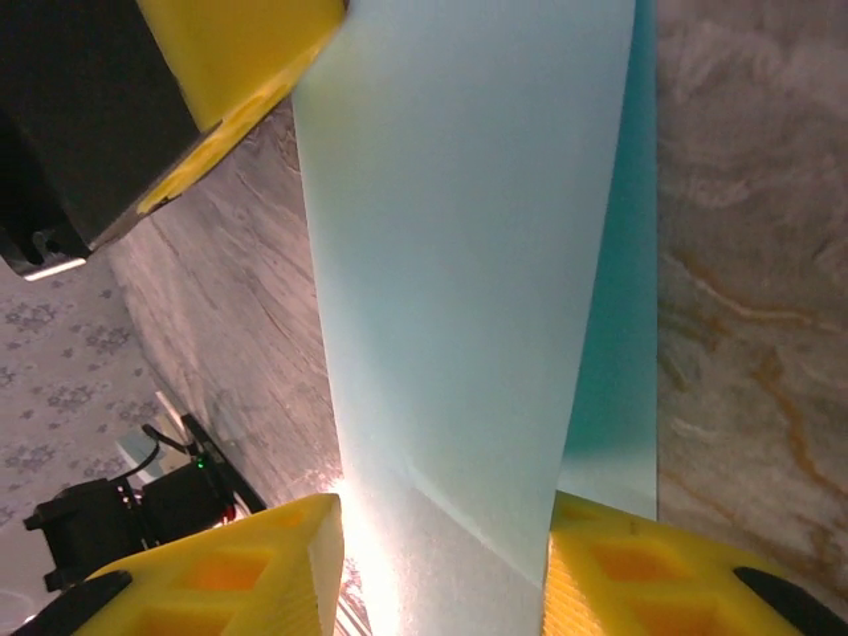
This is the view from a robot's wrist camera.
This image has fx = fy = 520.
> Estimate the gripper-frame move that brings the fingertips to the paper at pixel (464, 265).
Right: 0.7 centimetres / up: 3.8 centimetres / forward: 2.7 centimetres
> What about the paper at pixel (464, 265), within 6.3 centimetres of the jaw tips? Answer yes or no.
Yes
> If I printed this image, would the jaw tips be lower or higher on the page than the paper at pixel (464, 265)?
Lower
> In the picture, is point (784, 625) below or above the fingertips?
Below
